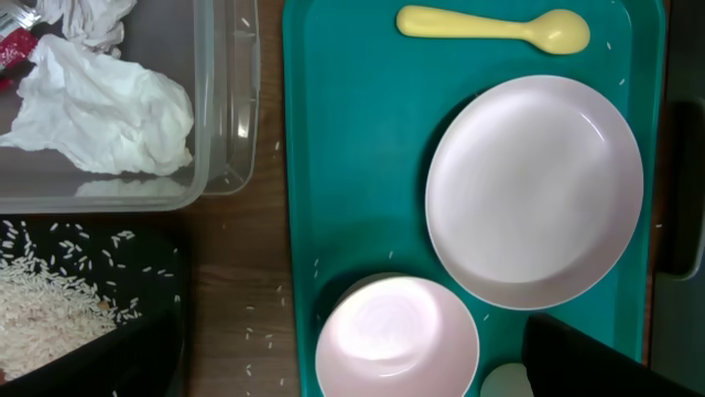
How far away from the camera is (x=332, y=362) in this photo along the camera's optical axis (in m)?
0.27

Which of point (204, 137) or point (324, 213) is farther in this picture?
point (324, 213)

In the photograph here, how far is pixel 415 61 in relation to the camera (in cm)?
27.9

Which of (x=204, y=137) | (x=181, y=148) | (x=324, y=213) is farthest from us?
(x=324, y=213)

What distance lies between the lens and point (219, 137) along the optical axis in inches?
10.34

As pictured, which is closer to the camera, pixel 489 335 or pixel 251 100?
pixel 251 100

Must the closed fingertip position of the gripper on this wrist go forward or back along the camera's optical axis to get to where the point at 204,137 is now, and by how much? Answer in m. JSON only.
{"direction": "forward", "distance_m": 0.082}

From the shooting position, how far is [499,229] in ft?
0.99

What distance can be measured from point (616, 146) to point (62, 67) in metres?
0.41

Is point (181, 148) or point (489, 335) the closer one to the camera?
point (181, 148)

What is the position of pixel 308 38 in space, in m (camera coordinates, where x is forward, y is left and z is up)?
(0.268, 0.033, 0.121)

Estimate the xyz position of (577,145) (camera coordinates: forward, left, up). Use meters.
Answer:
(0.300, -0.189, 0.046)

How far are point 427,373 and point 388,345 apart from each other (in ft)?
0.13

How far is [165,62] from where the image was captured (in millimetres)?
257

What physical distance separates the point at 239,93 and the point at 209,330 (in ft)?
0.62

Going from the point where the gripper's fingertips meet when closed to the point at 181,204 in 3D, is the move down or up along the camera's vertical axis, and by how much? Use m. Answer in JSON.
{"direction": "up", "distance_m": 0.031}

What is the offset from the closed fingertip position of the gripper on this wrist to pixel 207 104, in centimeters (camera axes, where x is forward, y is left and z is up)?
(8.1, 7.1, 8.1)

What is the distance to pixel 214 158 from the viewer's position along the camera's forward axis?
0.26 meters

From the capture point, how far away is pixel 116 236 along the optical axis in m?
0.27

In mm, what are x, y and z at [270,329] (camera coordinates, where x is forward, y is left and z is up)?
(294, 68, -106)

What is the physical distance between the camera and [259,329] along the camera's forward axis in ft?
0.96

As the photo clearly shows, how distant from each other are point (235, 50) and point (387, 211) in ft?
0.55

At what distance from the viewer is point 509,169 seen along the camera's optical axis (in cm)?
29.7

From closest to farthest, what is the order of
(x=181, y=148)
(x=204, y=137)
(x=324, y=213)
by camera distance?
1. (x=204, y=137)
2. (x=181, y=148)
3. (x=324, y=213)

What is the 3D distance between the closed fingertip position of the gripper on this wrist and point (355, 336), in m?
0.21

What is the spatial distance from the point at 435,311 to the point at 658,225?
222 mm

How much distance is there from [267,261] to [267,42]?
168 millimetres
